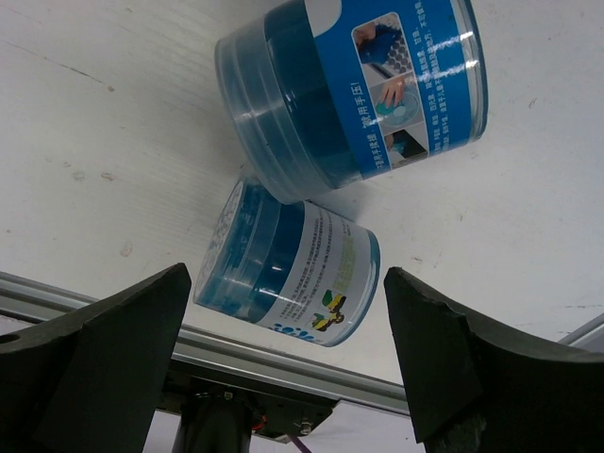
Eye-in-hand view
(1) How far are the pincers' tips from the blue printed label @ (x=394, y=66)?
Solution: 86 mm
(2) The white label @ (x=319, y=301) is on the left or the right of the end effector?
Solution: Right
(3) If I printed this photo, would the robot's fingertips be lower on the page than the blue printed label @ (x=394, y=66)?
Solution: Yes
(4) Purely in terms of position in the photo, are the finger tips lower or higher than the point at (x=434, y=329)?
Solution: Higher
